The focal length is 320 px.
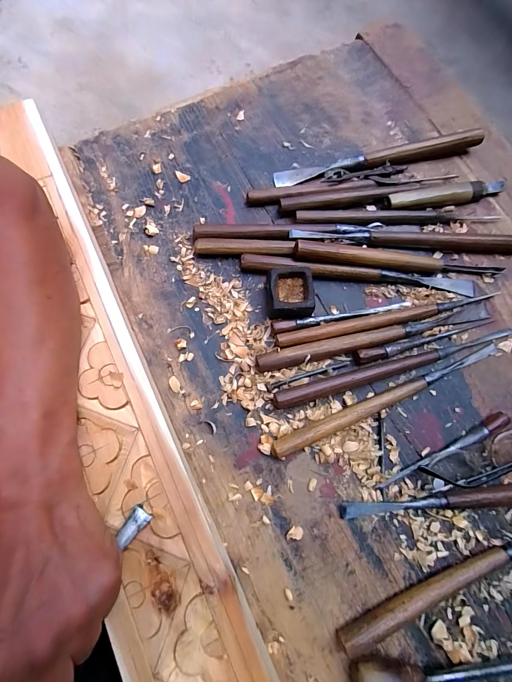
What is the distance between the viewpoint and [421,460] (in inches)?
11.72

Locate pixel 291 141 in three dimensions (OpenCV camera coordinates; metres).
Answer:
(0.044, -0.252, 0.401)

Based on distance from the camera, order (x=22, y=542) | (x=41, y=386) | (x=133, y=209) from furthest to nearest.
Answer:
(x=133, y=209) → (x=41, y=386) → (x=22, y=542)

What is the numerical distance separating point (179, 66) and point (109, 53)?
0.24 m

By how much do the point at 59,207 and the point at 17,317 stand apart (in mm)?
158

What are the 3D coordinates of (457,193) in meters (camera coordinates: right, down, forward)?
(0.228, -0.167, 0.361)

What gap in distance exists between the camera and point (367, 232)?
1.149 feet

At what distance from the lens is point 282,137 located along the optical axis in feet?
1.32

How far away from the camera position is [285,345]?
12.44 inches

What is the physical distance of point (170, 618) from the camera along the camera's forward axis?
0.779 feet

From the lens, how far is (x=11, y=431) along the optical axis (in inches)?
8.82

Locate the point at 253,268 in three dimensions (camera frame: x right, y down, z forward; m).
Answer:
(-0.003, -0.078, 0.342)

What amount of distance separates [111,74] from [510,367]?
4.515 ft

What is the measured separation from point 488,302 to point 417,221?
11.6 centimetres

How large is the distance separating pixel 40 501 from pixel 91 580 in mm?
62

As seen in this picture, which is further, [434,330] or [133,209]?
[133,209]

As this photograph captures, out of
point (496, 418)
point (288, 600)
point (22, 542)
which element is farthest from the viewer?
point (496, 418)

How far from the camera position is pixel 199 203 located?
0.38m

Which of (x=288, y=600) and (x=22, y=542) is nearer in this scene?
(x=22, y=542)

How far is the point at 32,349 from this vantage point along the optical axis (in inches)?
9.40

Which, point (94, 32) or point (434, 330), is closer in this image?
point (434, 330)

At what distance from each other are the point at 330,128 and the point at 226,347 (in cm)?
31.4

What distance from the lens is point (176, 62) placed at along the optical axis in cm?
111.4
